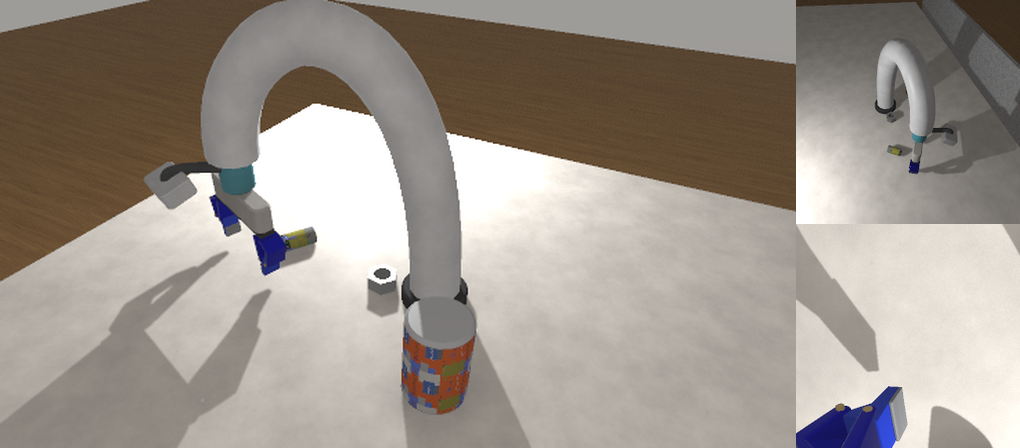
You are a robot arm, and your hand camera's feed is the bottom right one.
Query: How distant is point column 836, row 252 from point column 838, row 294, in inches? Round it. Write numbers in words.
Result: one inch
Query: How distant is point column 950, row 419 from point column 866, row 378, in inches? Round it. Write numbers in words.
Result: two inches
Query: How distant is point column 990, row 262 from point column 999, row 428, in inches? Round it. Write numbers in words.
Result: four inches
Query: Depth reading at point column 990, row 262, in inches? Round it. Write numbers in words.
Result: five inches
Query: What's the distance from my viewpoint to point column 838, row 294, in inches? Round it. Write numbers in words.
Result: seven inches
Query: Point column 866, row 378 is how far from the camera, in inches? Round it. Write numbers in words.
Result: seven inches
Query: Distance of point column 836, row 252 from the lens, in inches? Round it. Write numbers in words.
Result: six inches
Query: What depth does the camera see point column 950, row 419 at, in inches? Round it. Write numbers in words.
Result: seven inches
